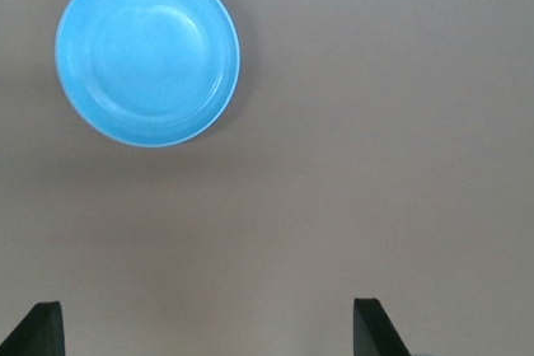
Query: Tell me the gap between the fingertips and the blue plate seen at x=148, y=55. Give it in cm. Just the number.
Result: 42.1
